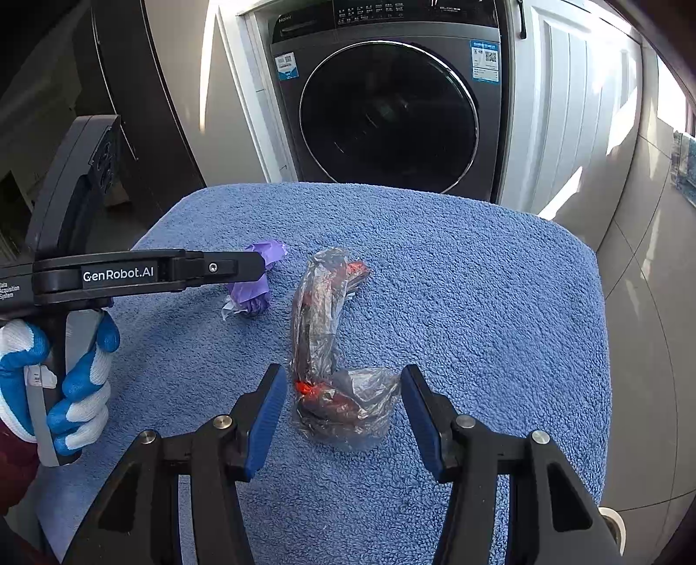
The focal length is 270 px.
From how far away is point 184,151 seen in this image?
0.81 m

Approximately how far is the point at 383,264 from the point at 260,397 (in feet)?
0.48

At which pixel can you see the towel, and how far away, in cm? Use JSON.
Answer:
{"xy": [478, 304], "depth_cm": 17.0}

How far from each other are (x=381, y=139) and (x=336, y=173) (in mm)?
186

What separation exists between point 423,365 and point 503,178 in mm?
698

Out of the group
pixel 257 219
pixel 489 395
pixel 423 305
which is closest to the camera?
pixel 489 395

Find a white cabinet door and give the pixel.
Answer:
(574, 122)

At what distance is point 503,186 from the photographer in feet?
1.97

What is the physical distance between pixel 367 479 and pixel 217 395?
110mm

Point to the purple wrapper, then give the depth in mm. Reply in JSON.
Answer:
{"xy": [252, 295], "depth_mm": 170}

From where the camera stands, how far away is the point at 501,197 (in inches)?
24.90

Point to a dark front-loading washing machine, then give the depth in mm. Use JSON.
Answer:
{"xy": [387, 112], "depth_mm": 530}

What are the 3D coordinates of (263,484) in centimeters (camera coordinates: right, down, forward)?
(-4.5, 10.2, 12.0)

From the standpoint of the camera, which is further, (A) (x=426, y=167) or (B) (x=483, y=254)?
(A) (x=426, y=167)

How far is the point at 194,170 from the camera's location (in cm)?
88.7

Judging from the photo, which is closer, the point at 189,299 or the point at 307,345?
the point at 307,345

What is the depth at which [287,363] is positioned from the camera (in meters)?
0.17

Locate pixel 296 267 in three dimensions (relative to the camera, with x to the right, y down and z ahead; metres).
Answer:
(-0.040, -0.030, 0.222)

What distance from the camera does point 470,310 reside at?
16.9cm

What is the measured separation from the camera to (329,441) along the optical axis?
0.414 feet

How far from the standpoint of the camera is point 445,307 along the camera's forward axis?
0.570ft
